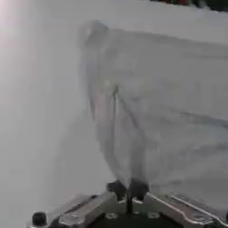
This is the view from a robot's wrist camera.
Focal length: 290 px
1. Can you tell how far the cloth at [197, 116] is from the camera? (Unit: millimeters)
Maybe 309 mm.
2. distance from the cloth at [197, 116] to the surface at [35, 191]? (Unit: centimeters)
Roughly 18.1 cm.
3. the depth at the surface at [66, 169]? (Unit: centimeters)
Looks like 23.9 cm.
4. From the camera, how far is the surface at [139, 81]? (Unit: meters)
The depth is 0.350 m.
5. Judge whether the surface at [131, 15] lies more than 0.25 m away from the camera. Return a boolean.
True
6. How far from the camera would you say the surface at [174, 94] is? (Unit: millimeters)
337 mm, roughly.
